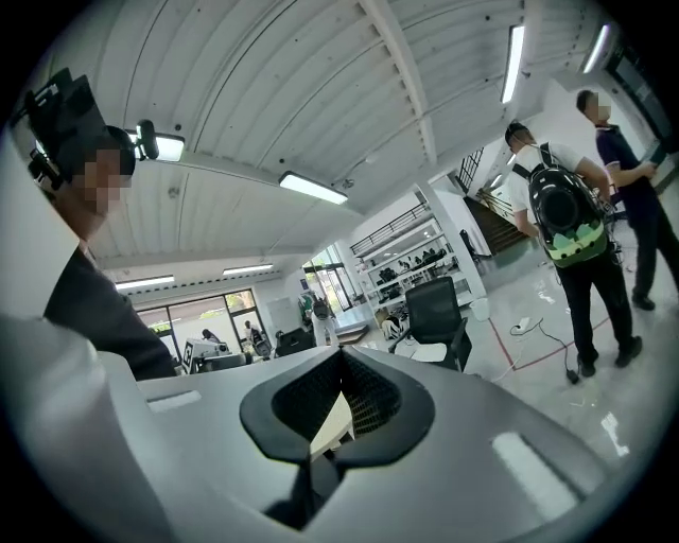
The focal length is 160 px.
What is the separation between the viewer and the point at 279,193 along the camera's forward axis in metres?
2.214

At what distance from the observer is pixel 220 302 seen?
166.26 inches

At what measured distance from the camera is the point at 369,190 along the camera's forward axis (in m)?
3.168

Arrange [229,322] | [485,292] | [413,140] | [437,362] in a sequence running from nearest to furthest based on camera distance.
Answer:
[437,362] → [413,140] → [485,292] → [229,322]

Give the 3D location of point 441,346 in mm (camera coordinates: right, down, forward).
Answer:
(863, 665, 1149)

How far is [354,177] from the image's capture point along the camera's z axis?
2.564m

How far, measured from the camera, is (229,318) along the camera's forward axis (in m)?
4.256

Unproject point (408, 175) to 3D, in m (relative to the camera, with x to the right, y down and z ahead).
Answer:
(1.513, -2.049, 3.082)

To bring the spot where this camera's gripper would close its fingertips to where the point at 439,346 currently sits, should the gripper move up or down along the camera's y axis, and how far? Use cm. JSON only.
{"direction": "down", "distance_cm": 61.5}

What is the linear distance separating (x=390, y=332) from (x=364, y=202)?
290.2cm

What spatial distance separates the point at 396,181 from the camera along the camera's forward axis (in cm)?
319.3

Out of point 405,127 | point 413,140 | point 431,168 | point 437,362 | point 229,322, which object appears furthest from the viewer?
point 229,322

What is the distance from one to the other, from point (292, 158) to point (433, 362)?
2.562 meters

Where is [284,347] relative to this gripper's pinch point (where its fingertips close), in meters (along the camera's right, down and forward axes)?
(-0.685, 0.934, 1.711)

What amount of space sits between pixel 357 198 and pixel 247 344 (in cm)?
516.5

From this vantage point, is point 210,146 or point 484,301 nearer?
point 210,146

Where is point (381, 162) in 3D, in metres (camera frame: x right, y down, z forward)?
(0.707, -1.822, 2.422)

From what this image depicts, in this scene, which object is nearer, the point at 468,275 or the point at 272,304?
the point at 468,275

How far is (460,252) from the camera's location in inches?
104.72

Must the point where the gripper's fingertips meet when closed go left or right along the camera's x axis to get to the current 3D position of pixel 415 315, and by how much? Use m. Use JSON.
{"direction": "right", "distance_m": 0.691}

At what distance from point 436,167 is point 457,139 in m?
0.744

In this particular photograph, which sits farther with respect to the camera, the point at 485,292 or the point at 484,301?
the point at 485,292

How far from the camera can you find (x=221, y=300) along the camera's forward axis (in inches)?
168.25

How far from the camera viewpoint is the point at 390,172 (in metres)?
2.792

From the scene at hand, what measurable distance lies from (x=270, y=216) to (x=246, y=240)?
81.2 cm

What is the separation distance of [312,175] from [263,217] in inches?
44.92

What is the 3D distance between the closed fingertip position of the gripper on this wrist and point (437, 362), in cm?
132.1
